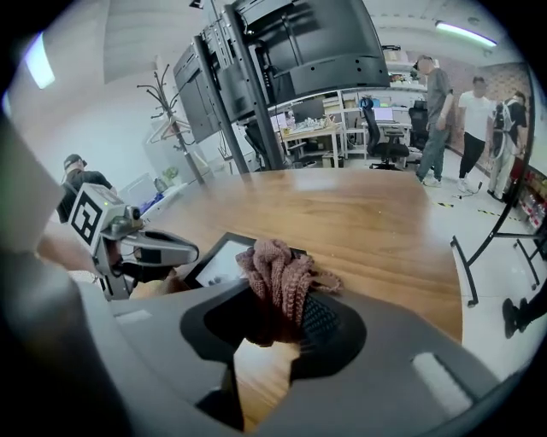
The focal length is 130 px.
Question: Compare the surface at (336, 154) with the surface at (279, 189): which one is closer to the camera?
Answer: The surface at (279, 189) sits closer.

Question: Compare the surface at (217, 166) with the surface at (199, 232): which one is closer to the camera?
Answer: The surface at (199, 232) sits closer.

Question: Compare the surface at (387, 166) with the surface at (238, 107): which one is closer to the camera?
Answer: The surface at (238, 107) sits closer.

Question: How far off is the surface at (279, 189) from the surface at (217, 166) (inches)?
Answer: ~82.7 inches

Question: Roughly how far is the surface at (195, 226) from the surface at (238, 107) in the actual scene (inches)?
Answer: They're about 22.7 inches apart.

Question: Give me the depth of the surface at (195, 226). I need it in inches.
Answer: Its depth is about 12.7 inches.

